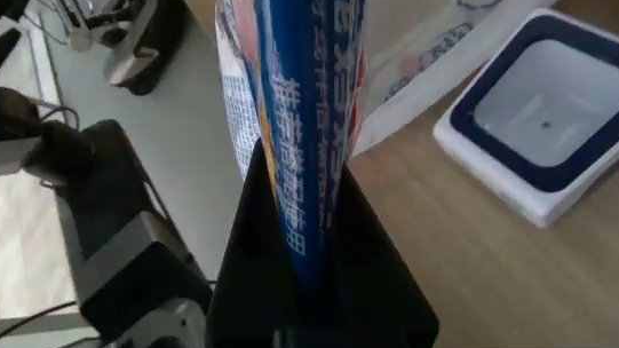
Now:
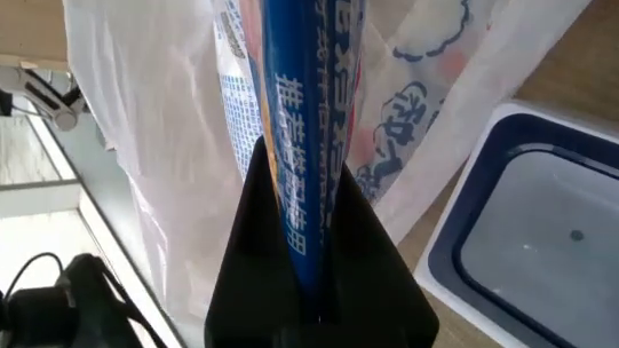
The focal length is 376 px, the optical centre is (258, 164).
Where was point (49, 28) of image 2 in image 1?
out of view
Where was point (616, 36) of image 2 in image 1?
[597, 14]
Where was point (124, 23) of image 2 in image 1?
out of view
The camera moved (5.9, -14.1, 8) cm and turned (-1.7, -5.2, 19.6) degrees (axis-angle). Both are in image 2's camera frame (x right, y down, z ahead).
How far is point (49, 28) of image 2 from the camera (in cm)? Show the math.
Match in image 1: out of view, so can't triangulate
Depth by eye: about 54.7 cm
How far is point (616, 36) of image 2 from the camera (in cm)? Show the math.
Match in image 1: (597, 14)
Lens distortion: small
With the camera's turn undone = (597, 14) rotated by (1.7, 5.2, -19.6) degrees = (588, -135)
Shift in y = -135 - 36 = -171 px
Pixels from centre = -135 - 164 = -299 px
Depth = (focal length * move down - pixels from centre * move ahead) / shift = (376 * (-14.1) - (-299) * 8) / (-171) = (-5301.6 - (-2392)) / (-171) = -2909.6 / (-171) = 17.0 cm
